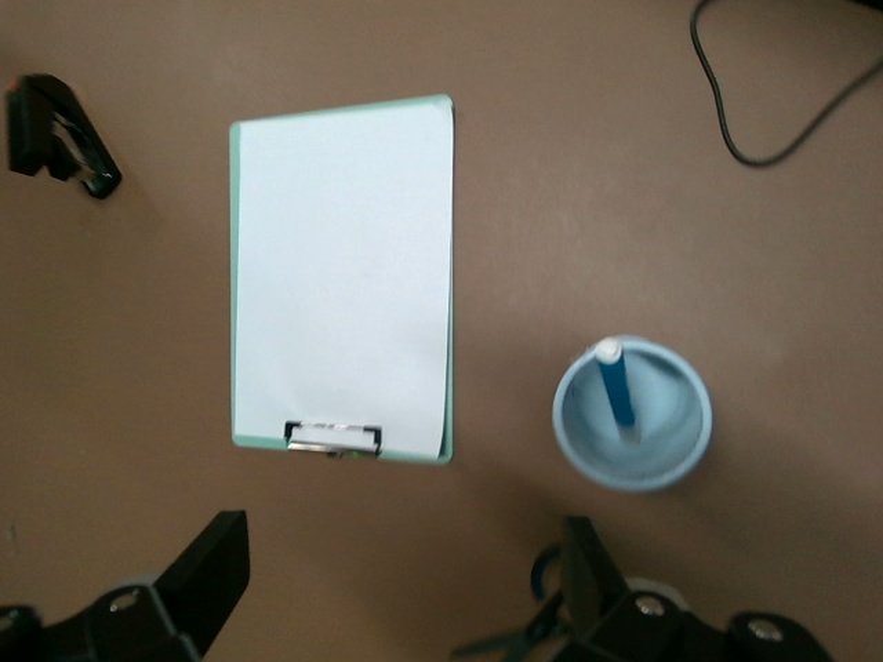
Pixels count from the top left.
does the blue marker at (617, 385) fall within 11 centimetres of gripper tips no
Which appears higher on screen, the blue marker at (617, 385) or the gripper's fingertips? the blue marker at (617, 385)
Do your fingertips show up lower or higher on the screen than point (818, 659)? higher
